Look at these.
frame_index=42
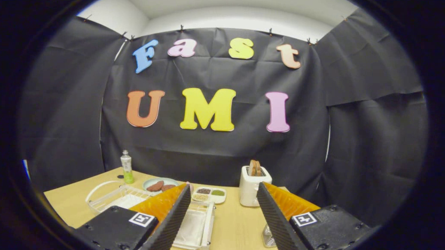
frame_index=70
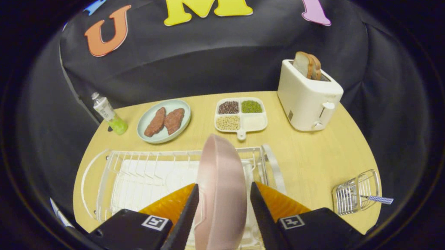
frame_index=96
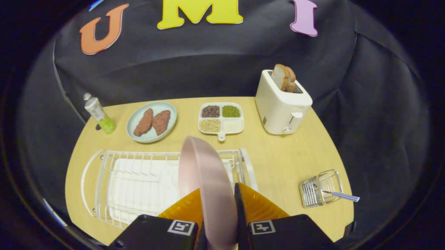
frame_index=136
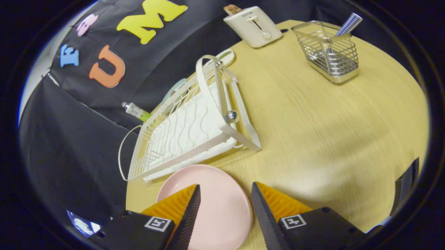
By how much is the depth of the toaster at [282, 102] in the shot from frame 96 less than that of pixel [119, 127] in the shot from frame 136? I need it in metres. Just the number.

0.527

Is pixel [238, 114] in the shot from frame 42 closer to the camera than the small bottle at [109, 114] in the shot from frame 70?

no

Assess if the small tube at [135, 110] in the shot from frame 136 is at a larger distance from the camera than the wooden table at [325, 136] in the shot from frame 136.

yes

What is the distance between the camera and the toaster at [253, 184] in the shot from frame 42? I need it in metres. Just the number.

0.496

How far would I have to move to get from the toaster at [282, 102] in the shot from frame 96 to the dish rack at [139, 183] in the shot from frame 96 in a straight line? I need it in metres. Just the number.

0.496

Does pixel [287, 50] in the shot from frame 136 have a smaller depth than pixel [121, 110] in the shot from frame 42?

yes

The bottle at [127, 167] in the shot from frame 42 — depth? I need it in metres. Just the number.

0.577

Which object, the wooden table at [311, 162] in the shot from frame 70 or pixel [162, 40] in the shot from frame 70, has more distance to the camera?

pixel [162, 40] in the shot from frame 70

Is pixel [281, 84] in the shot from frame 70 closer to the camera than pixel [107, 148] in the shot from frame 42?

yes

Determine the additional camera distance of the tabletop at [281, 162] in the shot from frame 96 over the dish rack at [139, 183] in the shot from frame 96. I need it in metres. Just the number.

0.081

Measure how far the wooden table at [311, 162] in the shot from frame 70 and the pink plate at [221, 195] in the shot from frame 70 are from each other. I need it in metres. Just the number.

0.319

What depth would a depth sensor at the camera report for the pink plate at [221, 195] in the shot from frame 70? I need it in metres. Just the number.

0.097

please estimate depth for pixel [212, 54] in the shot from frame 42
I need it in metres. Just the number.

0.917

